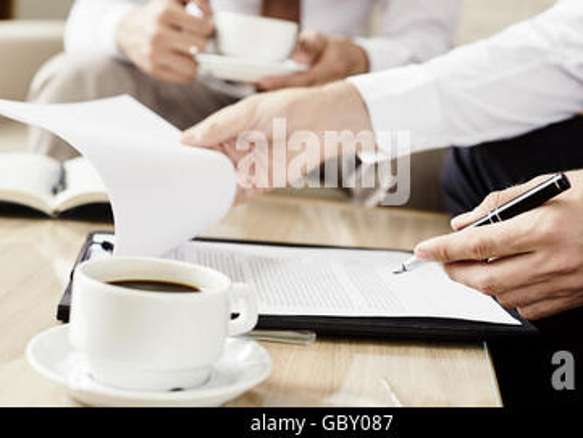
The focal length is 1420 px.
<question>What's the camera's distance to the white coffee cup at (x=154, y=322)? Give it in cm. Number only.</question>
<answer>79</answer>
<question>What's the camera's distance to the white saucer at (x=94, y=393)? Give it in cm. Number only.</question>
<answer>79</answer>
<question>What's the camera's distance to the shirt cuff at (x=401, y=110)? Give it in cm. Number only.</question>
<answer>135</answer>
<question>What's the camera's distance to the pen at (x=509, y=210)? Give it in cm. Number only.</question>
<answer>96</answer>
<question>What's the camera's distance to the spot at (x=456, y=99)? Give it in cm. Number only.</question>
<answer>140</answer>
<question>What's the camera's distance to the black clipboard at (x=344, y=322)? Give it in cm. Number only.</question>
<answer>95</answer>
